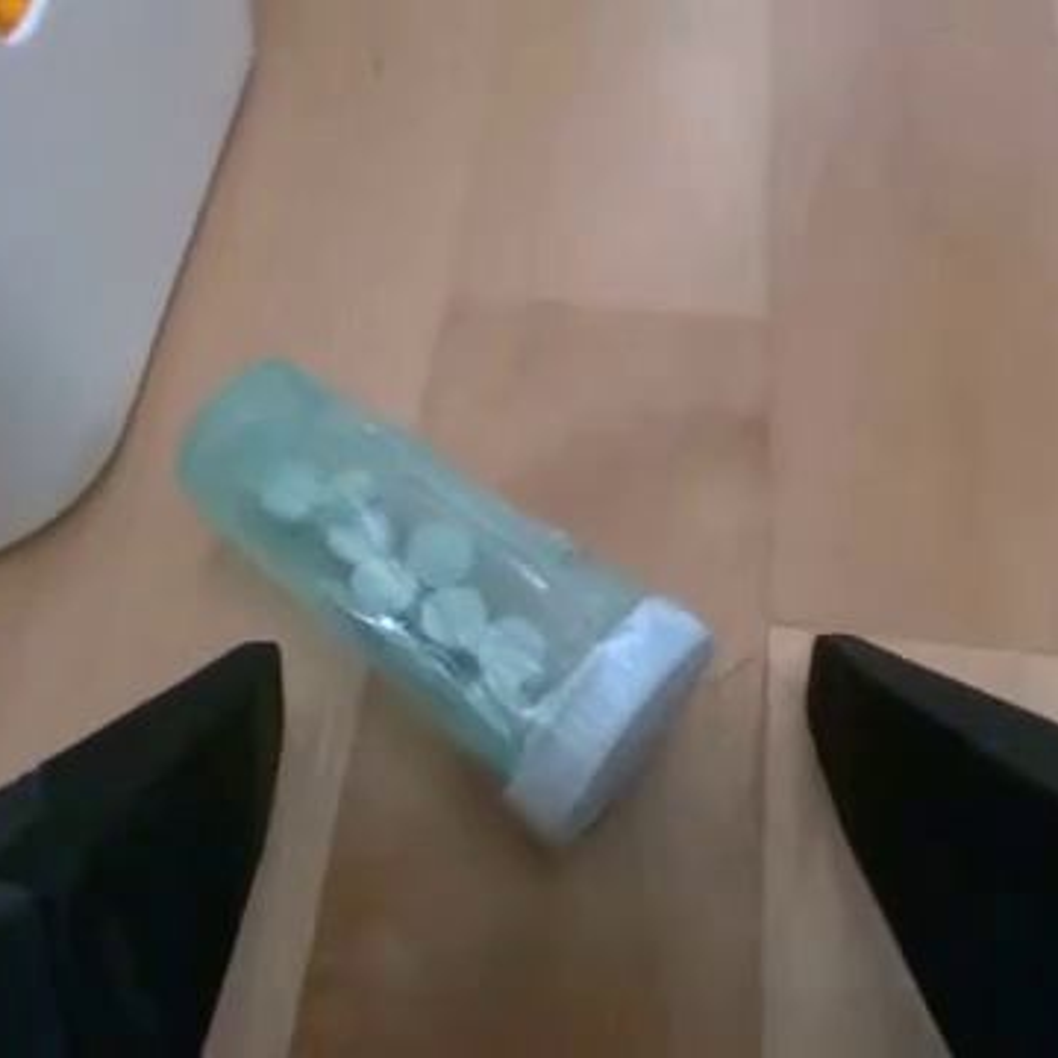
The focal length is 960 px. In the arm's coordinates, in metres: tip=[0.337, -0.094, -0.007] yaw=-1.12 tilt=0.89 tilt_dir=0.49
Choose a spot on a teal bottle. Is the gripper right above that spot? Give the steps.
Teal bottle: pixel (433, 615)
Where the gripper would land: (569, 693)
Error right in the picture ~ -0.014 m
Error up in the picture ~ 0.005 m
Picture right, in the arm's axes = (cos(yaw), sin(yaw)) = (cos(-1.12), sin(-1.12)) = (0.436, -0.900)
Picture up, in the arm's axes = (-sin(yaw), cos(yaw)) = (0.900, 0.436)
Move = error right * picture right + error up * picture up = -0.014 * (0.436, -0.900) + 0.005 * (0.900, 0.436) = (-0.002, 0.015) m
Goal = tip + move = (0.337, -0.094) + (-0.002, 0.015) = (0.335, -0.079) m
Distance to move = sqrt((-0.002)**2 + 0.015**2) = 0.015 m
Lined up (within 0.02 m)? 0.015 < 0.02, so yes
